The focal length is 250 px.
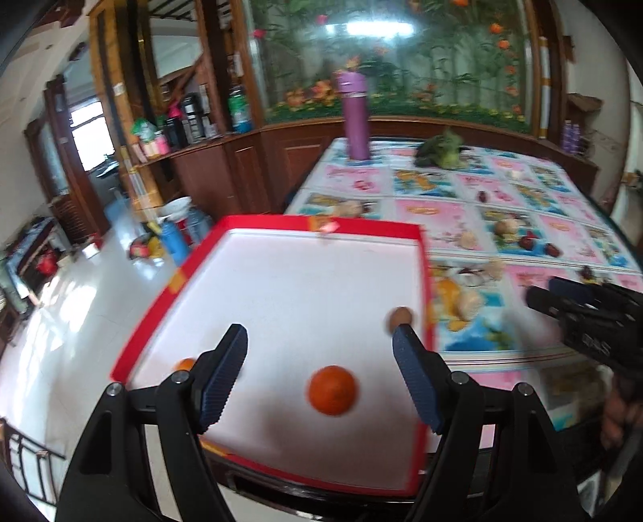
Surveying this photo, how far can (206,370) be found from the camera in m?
0.075

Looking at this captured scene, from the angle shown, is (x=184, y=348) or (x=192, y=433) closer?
(x=192, y=433)

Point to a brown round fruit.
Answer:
(400, 317)

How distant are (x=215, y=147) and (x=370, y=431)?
1.506 metres

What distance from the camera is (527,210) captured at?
0.330 meters

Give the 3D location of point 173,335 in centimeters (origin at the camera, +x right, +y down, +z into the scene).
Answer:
(-14.8, 7.2, 21.3)

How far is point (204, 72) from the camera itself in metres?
1.061

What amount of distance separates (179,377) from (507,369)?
9.14 inches

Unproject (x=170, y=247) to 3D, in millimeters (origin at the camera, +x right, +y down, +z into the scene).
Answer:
(-983, -117, 1434)

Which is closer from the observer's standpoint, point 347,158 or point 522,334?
point 522,334

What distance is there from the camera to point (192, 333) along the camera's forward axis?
214 mm

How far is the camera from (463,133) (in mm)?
1070

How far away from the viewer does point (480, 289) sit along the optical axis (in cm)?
22.7

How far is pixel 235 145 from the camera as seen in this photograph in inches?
50.62

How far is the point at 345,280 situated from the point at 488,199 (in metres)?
0.338

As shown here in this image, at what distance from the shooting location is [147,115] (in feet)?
4.331

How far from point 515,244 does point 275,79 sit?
1.479 metres

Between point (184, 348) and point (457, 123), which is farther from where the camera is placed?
point (457, 123)
